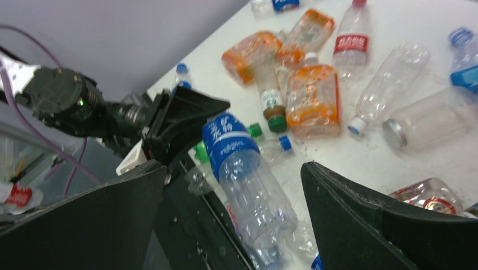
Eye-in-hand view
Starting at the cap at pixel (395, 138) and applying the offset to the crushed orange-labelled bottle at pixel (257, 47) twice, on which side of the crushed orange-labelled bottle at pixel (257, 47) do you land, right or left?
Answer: left
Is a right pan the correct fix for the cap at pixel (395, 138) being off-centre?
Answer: yes
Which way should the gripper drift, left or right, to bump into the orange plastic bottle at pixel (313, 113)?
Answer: right
